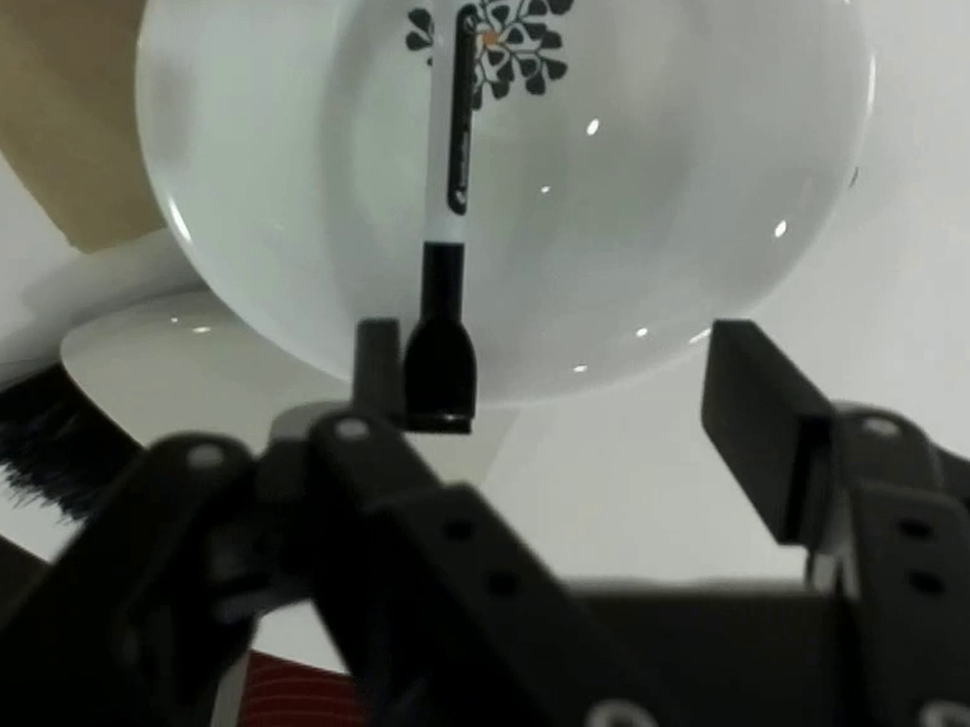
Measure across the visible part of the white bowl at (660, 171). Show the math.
Real span ~ 14.8 cm
Edge pixels: (138, 107), (868, 107)
Span in the image = 868 - 138 = 730 px
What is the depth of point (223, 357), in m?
0.28
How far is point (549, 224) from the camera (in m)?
0.25
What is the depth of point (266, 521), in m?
0.12
